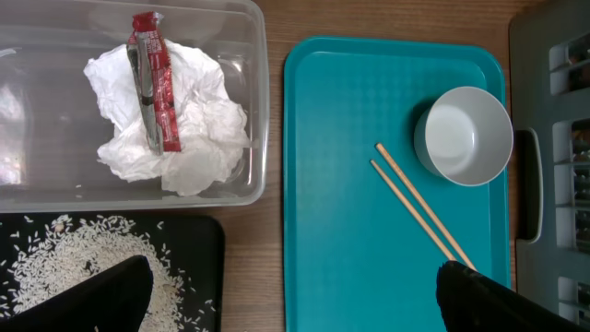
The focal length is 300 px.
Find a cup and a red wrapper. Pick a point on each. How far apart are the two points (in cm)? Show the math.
Cup: pixel (464, 138), depth ≈ 40.7 cm
Red wrapper: pixel (146, 33), depth ≈ 24.8 cm
Difference across the image ≈ 36.3 cm
Depth difference = 40.7 - 24.8 = 15.9 cm
Total distance = √(difference across the image² + depth difference²) = √(36.3² + 15.9²) = 39.6 cm
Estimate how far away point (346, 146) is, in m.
0.385
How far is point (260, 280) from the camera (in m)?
0.363
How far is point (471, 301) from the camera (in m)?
0.078
